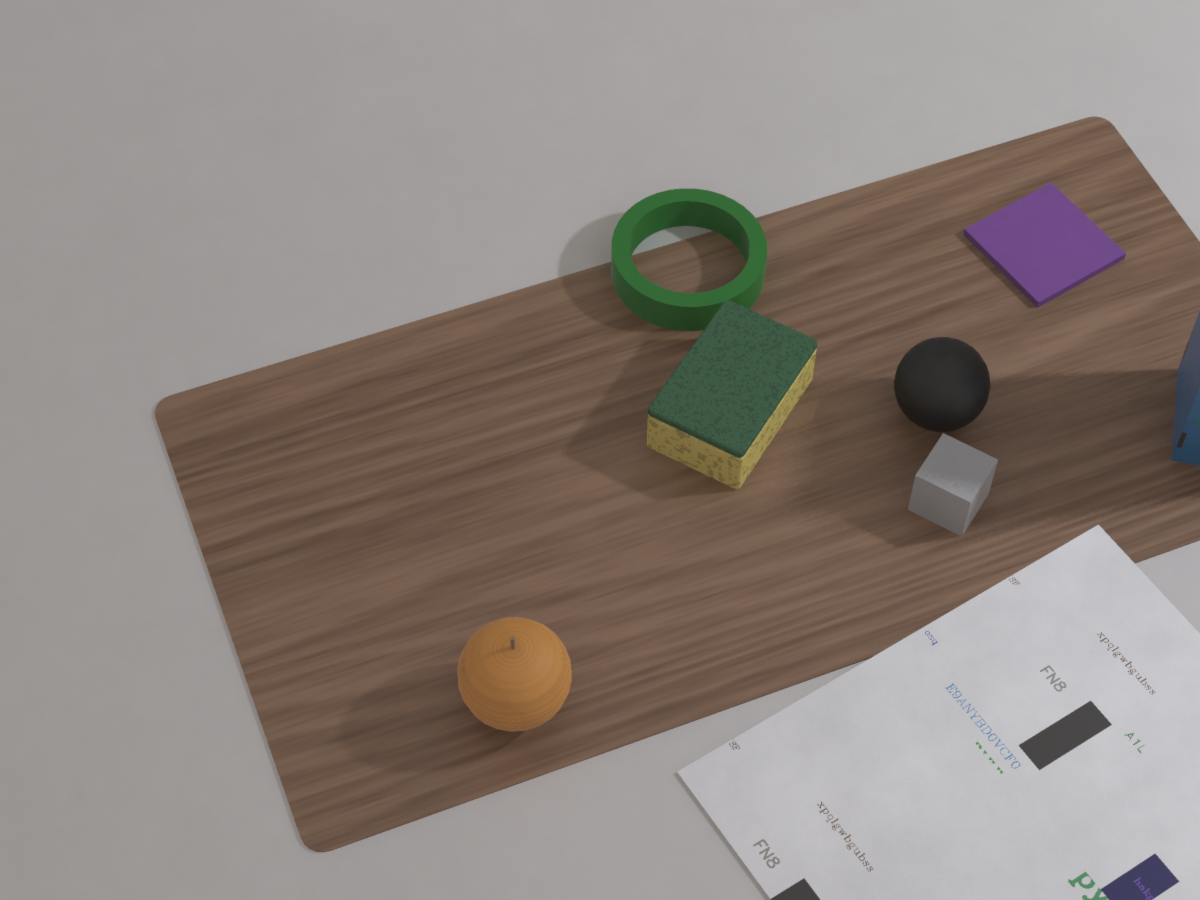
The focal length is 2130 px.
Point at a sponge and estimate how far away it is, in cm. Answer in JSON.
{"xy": [731, 393], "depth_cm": 124.9}
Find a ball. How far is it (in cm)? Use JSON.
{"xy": [942, 384], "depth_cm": 123.8}
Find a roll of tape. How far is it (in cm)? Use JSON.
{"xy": [694, 214], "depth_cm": 136.6}
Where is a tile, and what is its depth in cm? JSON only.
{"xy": [1044, 244], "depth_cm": 136.0}
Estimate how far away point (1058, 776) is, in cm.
114.9
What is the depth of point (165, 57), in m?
1.46
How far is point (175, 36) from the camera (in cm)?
147.5
